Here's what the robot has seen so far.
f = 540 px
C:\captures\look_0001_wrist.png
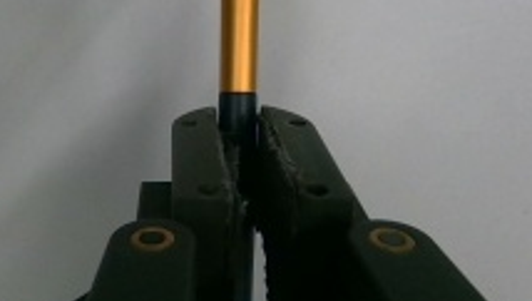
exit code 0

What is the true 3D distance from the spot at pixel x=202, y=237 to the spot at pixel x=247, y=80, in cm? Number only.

2.9

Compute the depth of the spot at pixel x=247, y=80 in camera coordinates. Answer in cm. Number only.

9.0

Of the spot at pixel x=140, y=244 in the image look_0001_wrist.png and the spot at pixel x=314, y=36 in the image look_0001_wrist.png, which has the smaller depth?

spot at pixel x=140, y=244 in the image look_0001_wrist.png

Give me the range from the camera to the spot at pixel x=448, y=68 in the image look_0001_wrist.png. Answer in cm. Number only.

14.4

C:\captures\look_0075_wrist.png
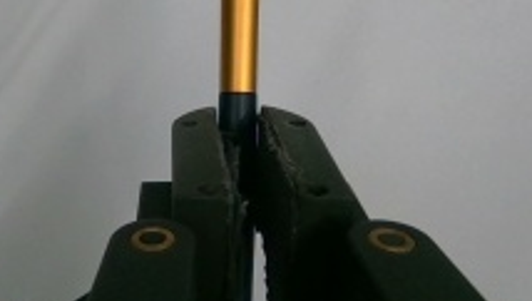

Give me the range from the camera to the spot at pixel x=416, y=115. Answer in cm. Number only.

20.6

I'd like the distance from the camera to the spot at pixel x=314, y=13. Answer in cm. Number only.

20.5

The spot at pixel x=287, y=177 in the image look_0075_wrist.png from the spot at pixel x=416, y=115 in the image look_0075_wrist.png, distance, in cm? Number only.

13.8

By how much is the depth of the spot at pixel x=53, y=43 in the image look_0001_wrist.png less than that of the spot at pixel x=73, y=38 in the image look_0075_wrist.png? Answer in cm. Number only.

5.9

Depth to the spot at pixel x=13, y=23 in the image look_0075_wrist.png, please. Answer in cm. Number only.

18.4

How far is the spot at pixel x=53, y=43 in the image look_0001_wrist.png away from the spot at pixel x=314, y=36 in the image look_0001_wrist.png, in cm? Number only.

6.6

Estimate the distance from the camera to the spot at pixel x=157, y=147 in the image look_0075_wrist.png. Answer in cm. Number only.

18.7

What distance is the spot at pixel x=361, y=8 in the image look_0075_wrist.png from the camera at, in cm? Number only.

20.9

